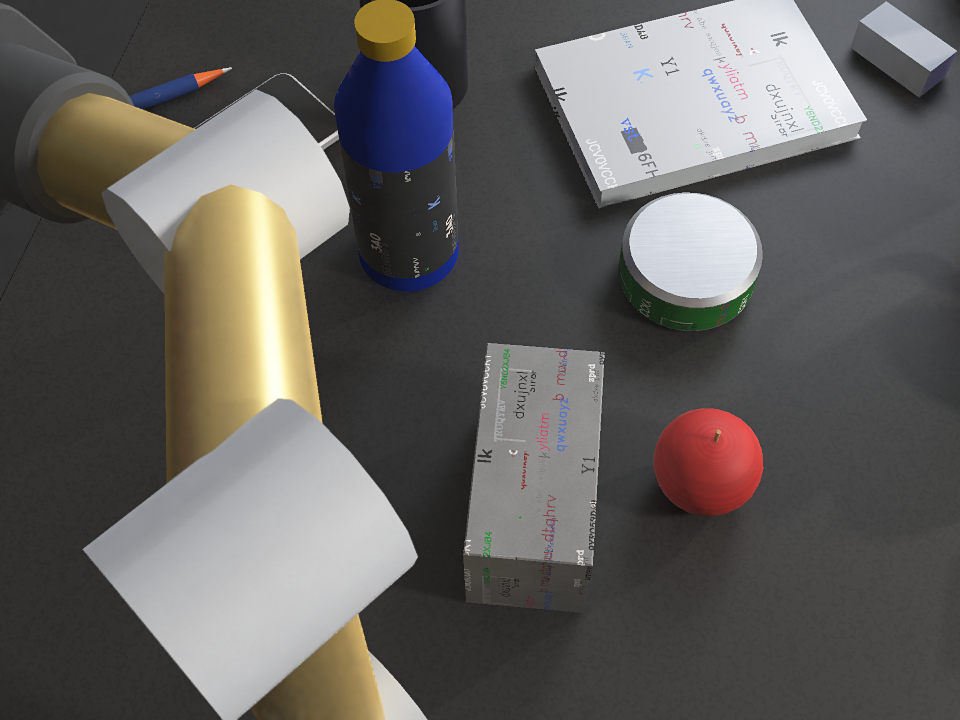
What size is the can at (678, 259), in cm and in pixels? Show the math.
True size ≈ 8.3 cm
Edge pixels: (621, 249), (758, 274)
Size in pixels = sqrt((758 - 621)^2 + (274 - 249)^2) = 139 px
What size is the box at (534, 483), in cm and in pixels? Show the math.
True size ≈ 14.0 cm
Edge pixels: (523, 607), (547, 348)
Size in pixels = sqrt((547 - 523)^2 + (607 - 348)^2) = 260 px
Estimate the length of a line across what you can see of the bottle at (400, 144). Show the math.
True size ≈ 6.1 cm
Edge pixels: (341, 148), (453, 142)
Size in pixels = sqrt((453 - 341)^2 + (148 - 142)^2) = 112 px
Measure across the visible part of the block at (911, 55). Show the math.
True size ≈ 6.8 cm
Edge pixels: (861, 20), (943, 77)
Size in pixels = sqrt((943 - 861)^2 + (77 - 20)^2) = 100 px
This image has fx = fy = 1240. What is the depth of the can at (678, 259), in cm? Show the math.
Depth = focal length * true size / size in pixels = 1240 * 8.3 / 139 = 74.0 cm
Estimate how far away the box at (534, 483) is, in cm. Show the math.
Depth = focal length * true size / size in pixels = 1240 * 14.0 / 260 = 66.8 cm
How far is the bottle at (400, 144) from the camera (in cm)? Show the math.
Depth = focal length * true size / size in pixels = 1240 * 6.1 / 112 = 67.5 cm
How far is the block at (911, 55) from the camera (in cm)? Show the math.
Depth = focal length * true size / size in pixels = 1240 * 6.8 / 100 = 84.3 cm
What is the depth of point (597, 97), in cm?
82.9
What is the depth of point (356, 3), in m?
0.900
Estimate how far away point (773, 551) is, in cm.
68.9
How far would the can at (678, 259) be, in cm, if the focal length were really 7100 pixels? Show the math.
Depth = focal length * true size / size in pixels = 7100 * 8.3 / 139 = 424.0 cm
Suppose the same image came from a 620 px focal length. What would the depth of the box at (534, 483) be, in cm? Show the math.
Depth = focal length * true size / size in pixels = 620 * 14.0 / 260 = 33.4 cm
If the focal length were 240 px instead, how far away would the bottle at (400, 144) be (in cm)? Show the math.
Depth = focal length * true size / size in pixels = 240 * 6.1 / 112 = 13.1 cm
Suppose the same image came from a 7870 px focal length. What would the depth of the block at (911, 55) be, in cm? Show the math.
Depth = focal length * true size / size in pixels = 7870 * 6.8 / 100 = 535.2 cm
